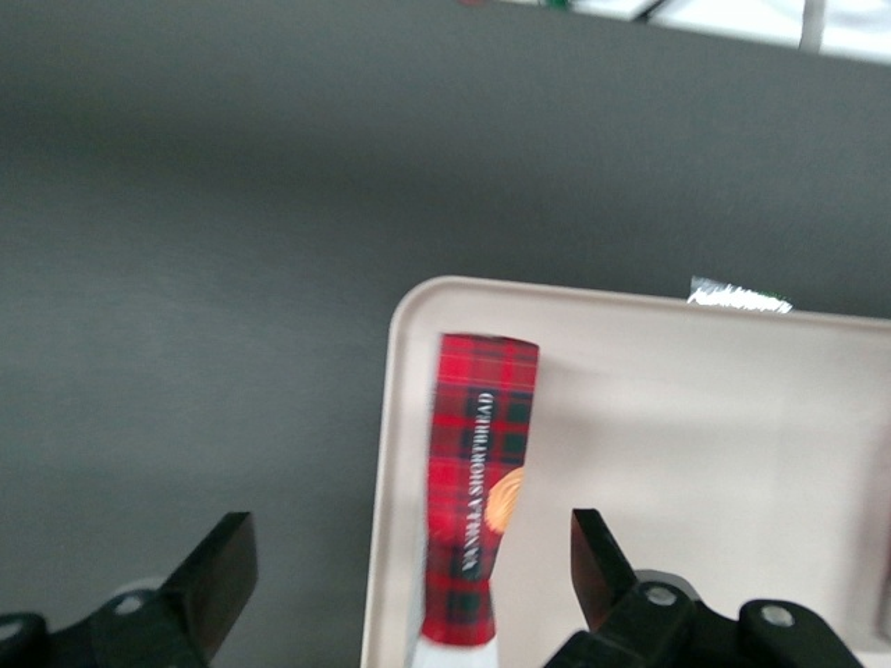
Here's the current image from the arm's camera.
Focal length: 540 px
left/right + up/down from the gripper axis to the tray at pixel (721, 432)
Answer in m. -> 0.180 meters right; 0.031 meters down.
